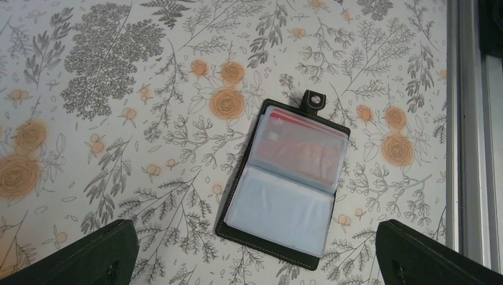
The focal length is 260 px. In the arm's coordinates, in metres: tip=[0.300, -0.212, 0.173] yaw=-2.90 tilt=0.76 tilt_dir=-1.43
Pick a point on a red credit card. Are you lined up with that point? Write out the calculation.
Red credit card: pixel (305, 156)
Where the gripper would land, going straight down: (242, 230)
Gap right in the image ≈ 0.065 m
Gap up in the image ≈ 0.072 m
Image right, in the arm's axes = (cos(yaw), sin(yaw)) = (cos(-2.90), sin(-2.90)) = (-0.971, -0.239)
Image up, in the arm's axes = (-sin(yaw), cos(yaw)) = (0.239, -0.971)
Move = gap right * image right + gap up * image up = 0.065 * (-0.971, -0.239) + 0.072 * (0.239, -0.971) = (-0.046, -0.085) m
Target = tip + move = (0.300, -0.212) + (-0.046, -0.085) = (0.254, -0.297) m
Length of the move = sqrt((-0.046)^2 + (-0.085)^2) = 0.097 m
Lined up (within 0.02 m)? 0.097 >= 0.02, so no
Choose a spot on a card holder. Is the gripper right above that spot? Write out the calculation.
Card holder: pixel (285, 179)
Where the gripper would land, going straight down: (242, 230)
Gap right in the image ≈ 0.043 m
Gap up in the image ≈ 0.049 m
Image right, in the arm's axes = (cos(yaw), sin(yaw)) = (cos(-2.90), sin(-2.90)) = (-0.971, -0.239)
Image up, in the arm's axes = (-sin(yaw), cos(yaw)) = (0.239, -0.971)
Move = gap right * image right + gap up * image up = 0.043 * (-0.971, -0.239) + 0.049 * (0.239, -0.971) = (-0.030, -0.058) m
Target = tip + move = (0.300, -0.212) + (-0.030, -0.058) = (0.270, -0.270) m
Length of the move = sqrt((-0.030)^2 + (-0.058)^2) = 0.065 m
Lined up (within 0.02 m)? 0.065 >= 0.02, so no
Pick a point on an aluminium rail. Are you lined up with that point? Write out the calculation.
Aluminium rail: pixel (469, 119)
Where the gripper would land, going straight down: (242, 230)
Gap right in the image ≈ 0.284 m
Gap up in the image ≈ 0.129 m
Image right, in the arm's axes = (cos(yaw), sin(yaw)) = (cos(-2.90), sin(-2.90)) = (-0.971, -0.239)
Image up, in the arm's axes = (-sin(yaw), cos(yaw)) = (0.239, -0.971)
Move = gap right * image right + gap up * image up = 0.284 * (-0.971, -0.239) + 0.129 * (0.239, -0.971) = (-0.245, -0.193) m
Target = tip + move = (0.300, -0.212) + (-0.245, -0.193) = (0.055, -0.405) m
Length of the move = sqrt((-0.245)^2 + (-0.193)^2) = 0.312 m
Lined up (within 0.02 m)? 0.312 >= 0.02, so no
